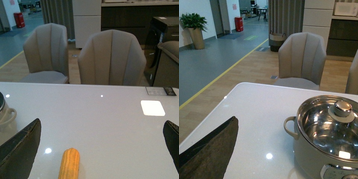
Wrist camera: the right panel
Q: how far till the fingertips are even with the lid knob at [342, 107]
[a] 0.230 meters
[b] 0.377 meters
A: a
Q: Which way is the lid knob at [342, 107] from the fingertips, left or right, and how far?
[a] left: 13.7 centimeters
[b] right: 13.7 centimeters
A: b
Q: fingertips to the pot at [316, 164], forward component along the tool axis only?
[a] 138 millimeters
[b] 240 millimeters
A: a
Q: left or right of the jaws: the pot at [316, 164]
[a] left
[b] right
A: b
